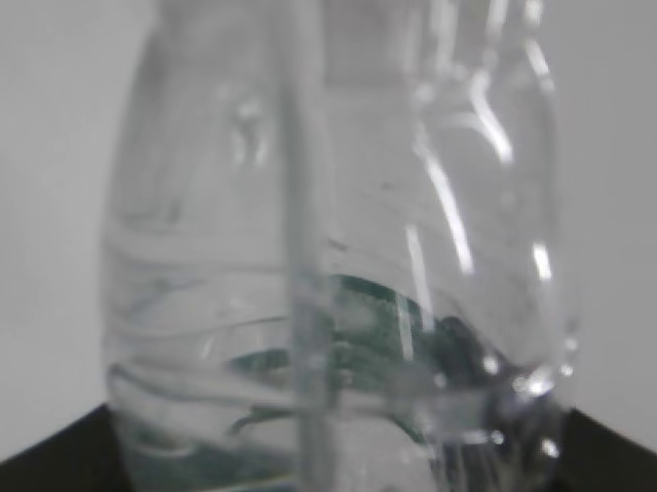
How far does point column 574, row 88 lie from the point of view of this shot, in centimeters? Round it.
33
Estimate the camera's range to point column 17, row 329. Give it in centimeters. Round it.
35
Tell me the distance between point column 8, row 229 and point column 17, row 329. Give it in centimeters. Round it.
7
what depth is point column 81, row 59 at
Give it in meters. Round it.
0.34
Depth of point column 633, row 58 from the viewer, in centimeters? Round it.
32
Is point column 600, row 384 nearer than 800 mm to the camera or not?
Yes
